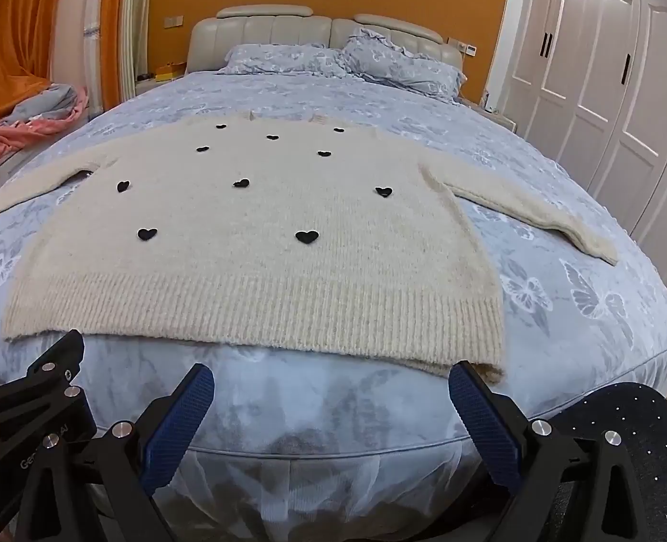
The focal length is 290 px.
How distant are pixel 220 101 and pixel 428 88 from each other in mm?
1223

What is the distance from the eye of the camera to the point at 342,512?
0.14 m

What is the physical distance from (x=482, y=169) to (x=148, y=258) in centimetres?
59.1

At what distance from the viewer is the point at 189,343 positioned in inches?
7.20

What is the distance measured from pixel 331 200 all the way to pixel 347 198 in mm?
20

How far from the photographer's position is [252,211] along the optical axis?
30.3 centimetres

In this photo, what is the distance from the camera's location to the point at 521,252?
12.87 inches

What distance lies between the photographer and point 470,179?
1.535 ft

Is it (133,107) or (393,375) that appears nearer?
(393,375)

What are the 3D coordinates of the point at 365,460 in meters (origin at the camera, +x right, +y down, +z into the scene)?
(0.019, 0.110, 0.147)

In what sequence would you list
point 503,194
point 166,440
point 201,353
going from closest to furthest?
point 166,440
point 201,353
point 503,194

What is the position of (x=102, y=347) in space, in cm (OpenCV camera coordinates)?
(-17.0, 5.4, 16.3)

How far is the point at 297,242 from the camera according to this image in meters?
0.27

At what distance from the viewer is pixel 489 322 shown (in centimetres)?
22.6

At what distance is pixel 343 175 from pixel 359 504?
369 millimetres

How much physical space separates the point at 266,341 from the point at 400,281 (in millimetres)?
123

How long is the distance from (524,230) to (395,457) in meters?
0.38

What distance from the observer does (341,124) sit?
1.947 feet

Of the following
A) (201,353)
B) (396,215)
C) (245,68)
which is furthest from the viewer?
(245,68)

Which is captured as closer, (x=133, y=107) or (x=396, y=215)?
(x=396, y=215)

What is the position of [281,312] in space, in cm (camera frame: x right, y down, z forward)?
(-3.8, 3.0, 21.1)

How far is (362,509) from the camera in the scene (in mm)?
139

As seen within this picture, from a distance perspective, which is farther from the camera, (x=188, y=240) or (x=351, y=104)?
(x=351, y=104)
